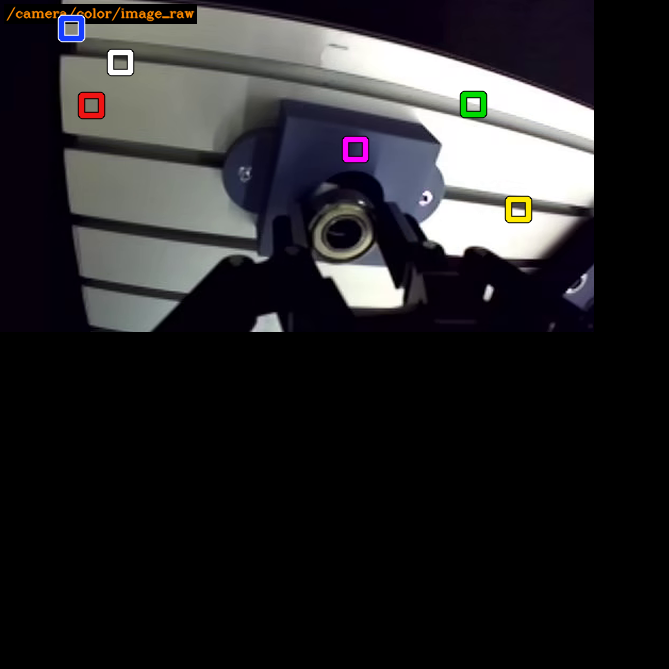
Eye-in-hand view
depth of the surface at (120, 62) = 0.17 metres
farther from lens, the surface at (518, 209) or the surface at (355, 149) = The surface at (518, 209)
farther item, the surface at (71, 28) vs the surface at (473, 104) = The surface at (473, 104)
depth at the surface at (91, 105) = 0.18 metres
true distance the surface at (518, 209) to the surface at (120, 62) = 0.25 metres
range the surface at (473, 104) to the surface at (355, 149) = 0.08 metres
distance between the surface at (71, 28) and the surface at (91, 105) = 0.04 metres
